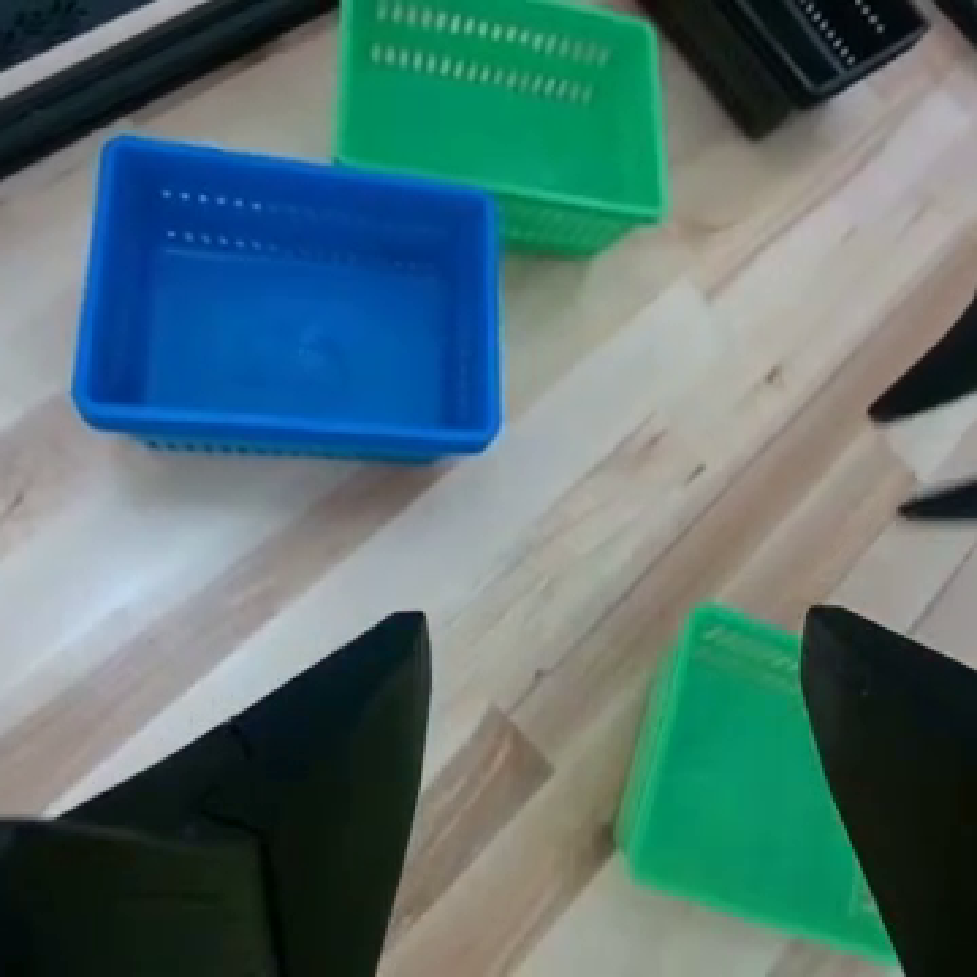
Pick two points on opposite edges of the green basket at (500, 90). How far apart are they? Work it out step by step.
True size ≈ 16.4 cm
Opposite edges: (337, 127), (663, 127)
Size in pixels = 663 − 337 = 326 px
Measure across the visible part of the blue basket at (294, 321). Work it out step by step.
True size ≈ 15.2 cm
Opposite edges: (88, 284), (497, 337)
Size in pixels = √((497 − 88)² + (337 − 284)²) = 412 px
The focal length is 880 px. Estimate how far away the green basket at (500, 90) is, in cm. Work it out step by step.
Distance from the camera = focal length × true size ÷ size in pixels = 880 × 16.4 ÷ 326 = 44.3 cm
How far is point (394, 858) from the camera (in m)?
0.090
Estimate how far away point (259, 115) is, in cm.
43.7
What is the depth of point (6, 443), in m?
0.361
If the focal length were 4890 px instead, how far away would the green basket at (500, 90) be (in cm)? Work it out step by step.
Distance from the camera = focal length × true size ÷ size in pixels = 4890 × 16.4 ÷ 326 = 246.0 cm
